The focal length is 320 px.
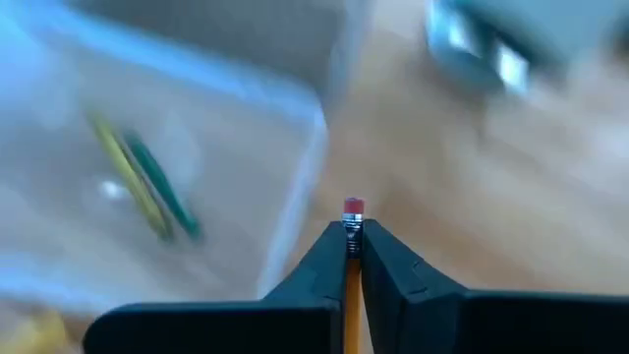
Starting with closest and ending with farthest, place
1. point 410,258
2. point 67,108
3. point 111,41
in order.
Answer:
1. point 410,258
2. point 67,108
3. point 111,41

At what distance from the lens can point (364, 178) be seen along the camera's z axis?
21.7cm

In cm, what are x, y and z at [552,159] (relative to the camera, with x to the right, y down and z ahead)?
(18.3, -1.4, 24.9)

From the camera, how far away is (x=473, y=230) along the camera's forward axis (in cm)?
21.5

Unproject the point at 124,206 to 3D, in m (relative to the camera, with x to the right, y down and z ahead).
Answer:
(-0.114, 0.017, 0.185)

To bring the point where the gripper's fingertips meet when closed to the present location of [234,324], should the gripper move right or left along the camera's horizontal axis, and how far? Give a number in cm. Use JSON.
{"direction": "left", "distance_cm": 2.0}

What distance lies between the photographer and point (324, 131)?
0.225m

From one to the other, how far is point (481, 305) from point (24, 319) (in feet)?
0.702

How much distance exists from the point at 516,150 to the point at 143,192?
0.266 meters

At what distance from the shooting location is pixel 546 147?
0.829ft

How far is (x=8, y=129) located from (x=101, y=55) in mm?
73

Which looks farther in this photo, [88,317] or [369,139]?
[369,139]

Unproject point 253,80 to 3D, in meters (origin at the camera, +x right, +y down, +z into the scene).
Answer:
(-0.048, -0.071, 0.231)

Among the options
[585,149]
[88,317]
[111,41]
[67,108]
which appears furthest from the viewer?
[585,149]

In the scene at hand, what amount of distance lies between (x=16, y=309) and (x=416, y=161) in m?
0.245

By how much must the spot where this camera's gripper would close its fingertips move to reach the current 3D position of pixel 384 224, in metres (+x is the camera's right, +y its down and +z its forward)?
(0.032, 0.012, 0.098)

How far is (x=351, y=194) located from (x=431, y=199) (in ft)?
0.188

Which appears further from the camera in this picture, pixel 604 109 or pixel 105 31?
pixel 604 109

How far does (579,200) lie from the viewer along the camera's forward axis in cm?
23.8

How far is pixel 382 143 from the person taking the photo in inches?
9.08

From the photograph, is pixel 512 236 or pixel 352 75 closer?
pixel 512 236

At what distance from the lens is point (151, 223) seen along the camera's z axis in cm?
18.4

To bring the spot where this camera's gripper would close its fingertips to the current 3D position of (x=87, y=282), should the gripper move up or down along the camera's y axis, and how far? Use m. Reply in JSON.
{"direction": "down", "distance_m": 0.037}

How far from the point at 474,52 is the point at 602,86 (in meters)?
0.134

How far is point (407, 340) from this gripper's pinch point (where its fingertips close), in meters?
0.055

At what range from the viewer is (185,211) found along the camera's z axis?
0.621 ft

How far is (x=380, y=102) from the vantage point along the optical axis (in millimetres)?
244
